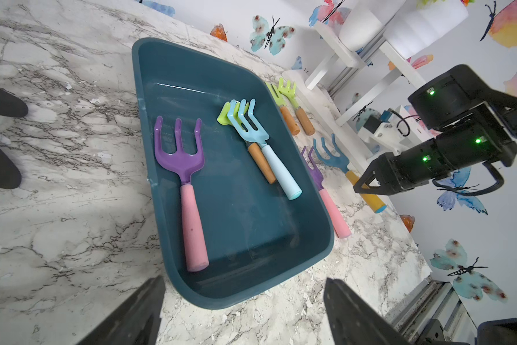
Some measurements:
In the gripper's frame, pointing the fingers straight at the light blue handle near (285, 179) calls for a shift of 7.2 cm right and 6.6 cm down.
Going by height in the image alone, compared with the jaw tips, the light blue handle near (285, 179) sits higher.
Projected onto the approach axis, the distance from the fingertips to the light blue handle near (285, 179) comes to 23.0 cm.
